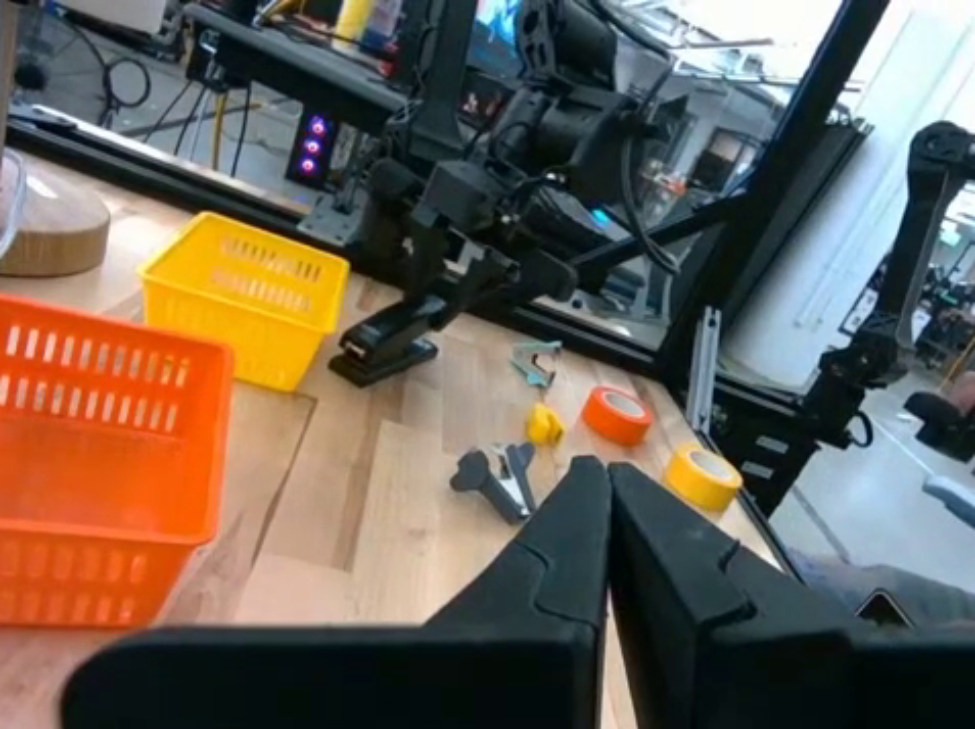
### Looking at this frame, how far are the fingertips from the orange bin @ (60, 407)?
32.8 centimeters

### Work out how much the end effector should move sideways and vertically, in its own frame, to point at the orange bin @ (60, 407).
left: 25.0 centimeters; down: 7.0 centimeters

